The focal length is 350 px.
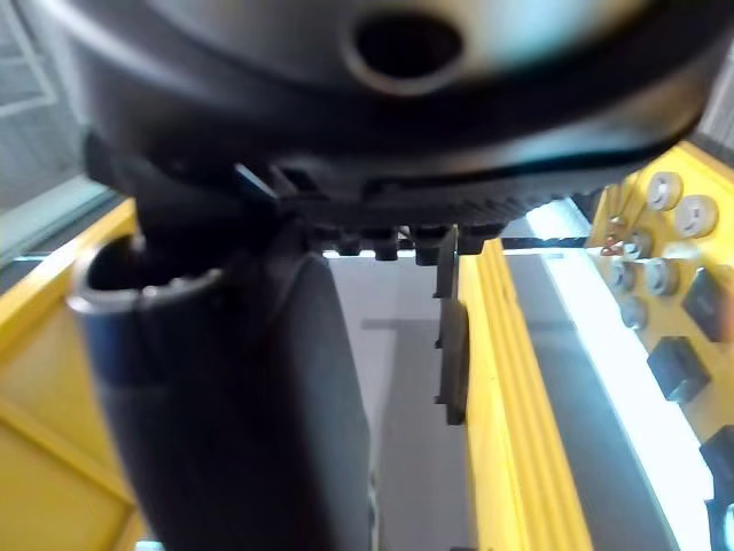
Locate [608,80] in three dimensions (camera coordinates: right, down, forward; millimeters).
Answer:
(34, -29, 49)

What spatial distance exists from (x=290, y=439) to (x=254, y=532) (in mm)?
23

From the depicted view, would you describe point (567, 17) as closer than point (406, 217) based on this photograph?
Yes

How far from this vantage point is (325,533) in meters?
0.07

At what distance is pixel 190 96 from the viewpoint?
0.05 m

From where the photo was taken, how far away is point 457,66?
51mm

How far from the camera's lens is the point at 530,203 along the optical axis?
7.1 centimetres

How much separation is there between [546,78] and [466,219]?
1.30 inches

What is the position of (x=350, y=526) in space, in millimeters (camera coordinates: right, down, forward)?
(-5, 54, 78)

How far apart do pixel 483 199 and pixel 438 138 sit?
0.02 m

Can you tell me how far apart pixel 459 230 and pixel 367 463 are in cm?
7.8

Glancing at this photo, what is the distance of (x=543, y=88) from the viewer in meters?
0.05

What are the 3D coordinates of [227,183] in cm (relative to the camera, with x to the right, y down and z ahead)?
(-2.4, -1.6, 5.8)

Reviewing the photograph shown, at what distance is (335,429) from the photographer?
0.222 ft

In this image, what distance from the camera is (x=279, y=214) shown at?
6.6 cm

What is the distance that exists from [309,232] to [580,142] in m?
0.05

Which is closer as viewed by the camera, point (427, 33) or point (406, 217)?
point (427, 33)

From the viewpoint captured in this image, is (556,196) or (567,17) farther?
(556,196)

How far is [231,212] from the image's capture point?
0.193 feet

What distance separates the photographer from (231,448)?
0.171 ft

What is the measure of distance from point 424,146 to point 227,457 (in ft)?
0.19
